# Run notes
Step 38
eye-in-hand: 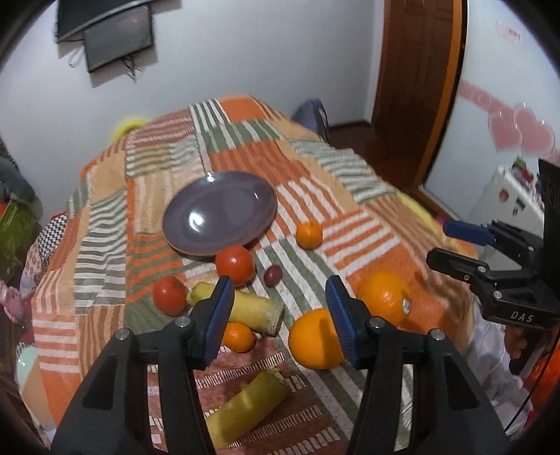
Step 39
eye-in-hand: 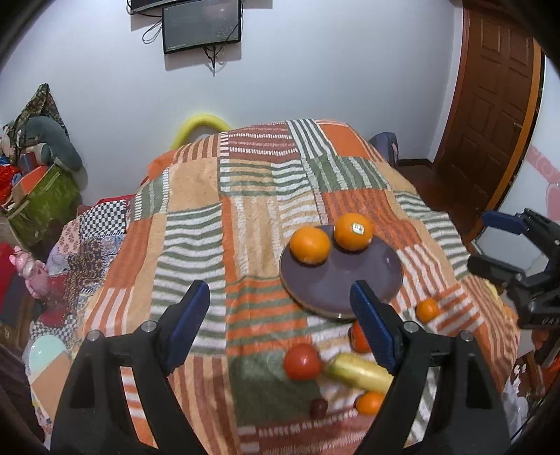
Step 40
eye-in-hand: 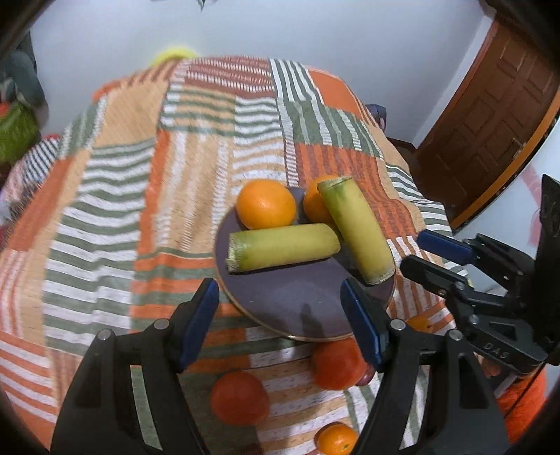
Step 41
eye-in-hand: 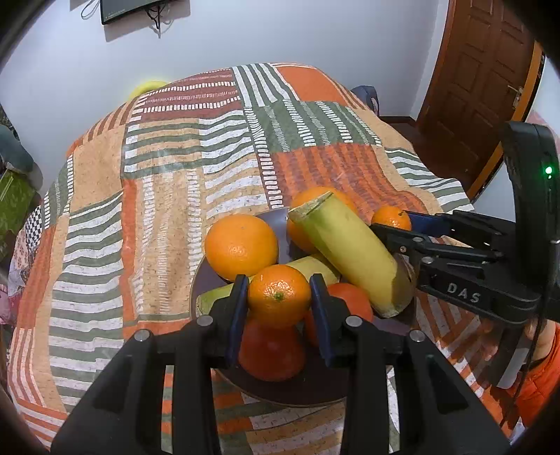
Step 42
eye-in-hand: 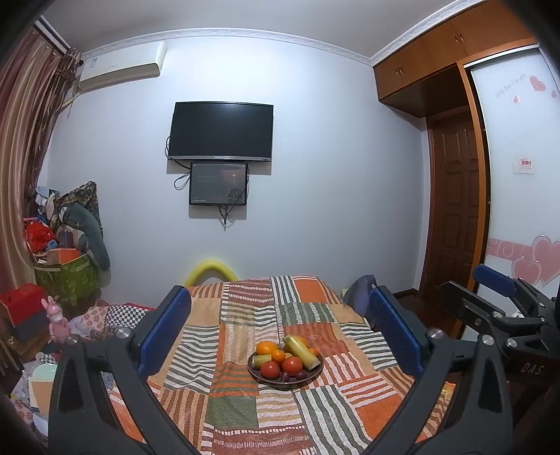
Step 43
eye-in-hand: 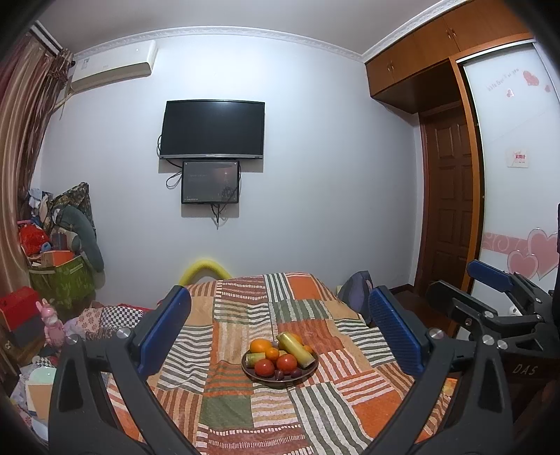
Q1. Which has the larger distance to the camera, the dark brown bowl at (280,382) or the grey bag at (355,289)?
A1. the grey bag

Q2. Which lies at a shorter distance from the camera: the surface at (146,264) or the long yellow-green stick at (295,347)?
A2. the long yellow-green stick at (295,347)

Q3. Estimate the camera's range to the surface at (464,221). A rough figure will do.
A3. 141 cm

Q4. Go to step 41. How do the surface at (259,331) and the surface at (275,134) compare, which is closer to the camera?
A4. the surface at (259,331)

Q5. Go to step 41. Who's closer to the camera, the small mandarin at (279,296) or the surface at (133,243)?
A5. the small mandarin at (279,296)

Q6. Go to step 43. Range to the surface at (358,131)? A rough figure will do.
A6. 171 cm

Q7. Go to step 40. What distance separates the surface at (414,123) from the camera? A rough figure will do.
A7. 157 cm

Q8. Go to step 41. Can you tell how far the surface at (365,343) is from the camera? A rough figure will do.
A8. 6 cm

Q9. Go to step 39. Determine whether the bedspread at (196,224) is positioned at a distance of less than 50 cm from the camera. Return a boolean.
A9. true

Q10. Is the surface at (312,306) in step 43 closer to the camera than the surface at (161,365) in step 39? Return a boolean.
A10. false

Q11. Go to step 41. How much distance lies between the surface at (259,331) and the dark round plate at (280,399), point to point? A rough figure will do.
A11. 5 cm

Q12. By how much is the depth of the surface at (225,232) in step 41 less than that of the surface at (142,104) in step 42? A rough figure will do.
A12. 105 cm

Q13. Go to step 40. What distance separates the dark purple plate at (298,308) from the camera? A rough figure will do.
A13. 18 cm

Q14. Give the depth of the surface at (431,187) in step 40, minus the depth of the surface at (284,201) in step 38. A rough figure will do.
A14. 125 cm

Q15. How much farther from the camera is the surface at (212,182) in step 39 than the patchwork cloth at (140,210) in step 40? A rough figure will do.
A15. 22 cm

